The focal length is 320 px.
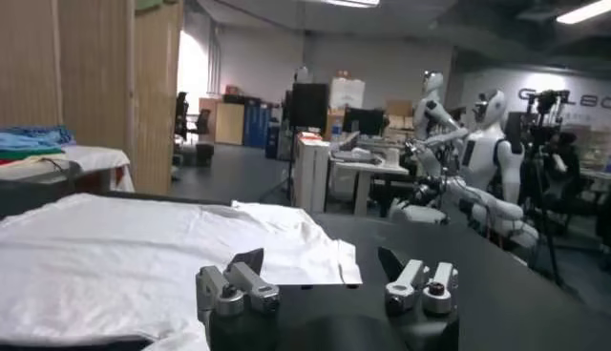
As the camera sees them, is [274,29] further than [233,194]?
Yes

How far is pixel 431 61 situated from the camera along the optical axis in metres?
4.269

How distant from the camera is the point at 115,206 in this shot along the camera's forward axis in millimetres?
512

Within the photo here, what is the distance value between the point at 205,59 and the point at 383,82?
8.235ft

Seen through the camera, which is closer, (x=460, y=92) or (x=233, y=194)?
(x=233, y=194)

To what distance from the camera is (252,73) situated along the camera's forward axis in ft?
14.670

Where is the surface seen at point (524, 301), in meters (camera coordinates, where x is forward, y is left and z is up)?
(0.373, -0.261, -0.146)

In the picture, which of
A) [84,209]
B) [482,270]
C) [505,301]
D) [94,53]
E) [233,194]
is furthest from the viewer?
[233,194]

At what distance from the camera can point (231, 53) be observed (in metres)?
4.424

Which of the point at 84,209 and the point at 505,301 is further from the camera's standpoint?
the point at 84,209

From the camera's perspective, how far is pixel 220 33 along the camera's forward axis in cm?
436.4

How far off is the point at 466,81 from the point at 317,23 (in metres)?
2.178

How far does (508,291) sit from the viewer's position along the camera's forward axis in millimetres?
389

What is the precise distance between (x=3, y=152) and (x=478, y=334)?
113.3 cm

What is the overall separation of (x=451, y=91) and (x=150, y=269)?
4.635m

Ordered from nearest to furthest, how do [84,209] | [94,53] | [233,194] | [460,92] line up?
[84,209]
[94,53]
[233,194]
[460,92]

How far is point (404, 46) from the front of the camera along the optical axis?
14.058 feet

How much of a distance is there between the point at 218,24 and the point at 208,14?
0.580 feet

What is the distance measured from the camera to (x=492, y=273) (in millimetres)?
425

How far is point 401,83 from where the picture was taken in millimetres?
4339

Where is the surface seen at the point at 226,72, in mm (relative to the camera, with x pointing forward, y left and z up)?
(4455, 1147, 1542)

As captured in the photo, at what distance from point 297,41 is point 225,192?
282.2cm

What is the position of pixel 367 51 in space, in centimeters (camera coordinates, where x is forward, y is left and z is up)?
(434.2, -82.9, 179.5)
